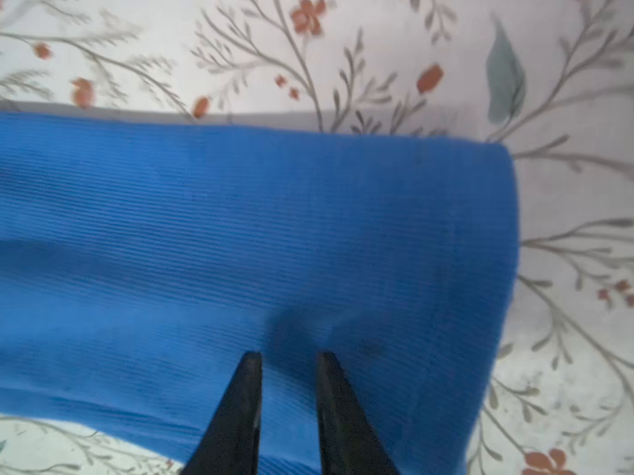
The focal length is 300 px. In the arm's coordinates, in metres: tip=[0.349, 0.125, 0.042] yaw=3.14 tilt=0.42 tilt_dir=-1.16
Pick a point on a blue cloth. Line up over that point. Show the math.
Blue cloth: pixel (83, 260)
Spot straight below the gripper: (291, 350)
Gap right in the picture ≈ -0.083 m
Gap up in the picture ≈ 0.026 m
Picture right, in the arm's axes = (cos(yaw), sin(yaw)) = (cos(3.14), sin(3.14)) = (-1.000, 0.002)
Picture up, in the arm's axes = (-sin(yaw), cos(yaw)) = (-0.002, -1.000)
Move = gap right · picture right + gap up · picture up = -0.083 · (-1.000, 0.002) + 0.026 · (-0.002, -1.000) = (0.083, -0.026) m
New position = tip + move = (0.349, 0.125) + (0.083, -0.026) = (0.432, 0.099) m
Distance to move = √(0.083² + (-0.026)²) = 0.087 m
Lined up before moving (within 0.02 m)? 0.087 ≥ 0.02, so no
